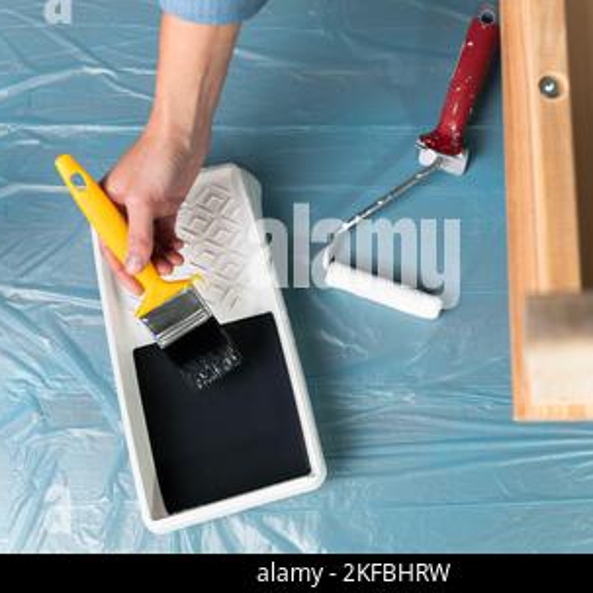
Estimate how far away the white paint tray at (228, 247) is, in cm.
82.8
